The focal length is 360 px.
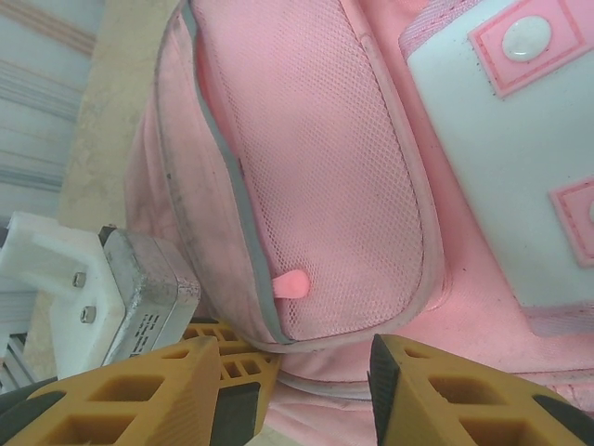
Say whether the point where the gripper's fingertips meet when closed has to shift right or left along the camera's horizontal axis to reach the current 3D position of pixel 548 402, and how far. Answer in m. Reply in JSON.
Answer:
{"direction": "right", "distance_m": 0.042}

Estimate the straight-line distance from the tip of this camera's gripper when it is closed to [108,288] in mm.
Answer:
72

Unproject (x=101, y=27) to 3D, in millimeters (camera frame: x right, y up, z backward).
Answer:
(-270, 266, -491)

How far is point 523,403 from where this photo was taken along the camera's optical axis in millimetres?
61

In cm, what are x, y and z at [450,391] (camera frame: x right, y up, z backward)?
(3.1, -3.4, -7.3)

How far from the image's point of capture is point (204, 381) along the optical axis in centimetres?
8.0

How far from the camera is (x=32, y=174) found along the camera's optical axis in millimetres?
511

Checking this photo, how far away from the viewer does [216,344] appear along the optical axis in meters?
0.090

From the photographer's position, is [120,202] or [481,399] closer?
[481,399]

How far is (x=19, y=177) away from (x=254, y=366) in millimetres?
512

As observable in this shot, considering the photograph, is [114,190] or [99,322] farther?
[114,190]

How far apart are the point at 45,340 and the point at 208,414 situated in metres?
0.541

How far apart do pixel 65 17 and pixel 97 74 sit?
95 millimetres

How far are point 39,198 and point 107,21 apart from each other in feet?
0.878

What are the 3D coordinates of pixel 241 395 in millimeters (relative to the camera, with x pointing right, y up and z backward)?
(-24, -72, -150)

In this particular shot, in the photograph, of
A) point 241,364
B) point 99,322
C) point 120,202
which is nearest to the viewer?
point 99,322

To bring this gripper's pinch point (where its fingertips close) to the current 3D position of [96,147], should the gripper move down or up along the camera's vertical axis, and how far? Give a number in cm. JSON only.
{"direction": "up", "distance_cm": 13.2}

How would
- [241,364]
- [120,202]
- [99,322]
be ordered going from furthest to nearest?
[120,202] → [241,364] → [99,322]

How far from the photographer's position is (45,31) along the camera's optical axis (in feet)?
1.573

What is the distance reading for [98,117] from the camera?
46.8 centimetres

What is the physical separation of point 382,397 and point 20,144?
59.2cm

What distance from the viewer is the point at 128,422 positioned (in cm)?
5.8

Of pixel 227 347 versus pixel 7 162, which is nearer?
pixel 227 347

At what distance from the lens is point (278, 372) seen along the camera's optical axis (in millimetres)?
183

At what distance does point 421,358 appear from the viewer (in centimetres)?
7.7

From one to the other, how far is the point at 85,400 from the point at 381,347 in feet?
0.198

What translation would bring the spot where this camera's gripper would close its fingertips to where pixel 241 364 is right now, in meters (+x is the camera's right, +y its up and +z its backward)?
(-0.027, -0.030, -0.073)
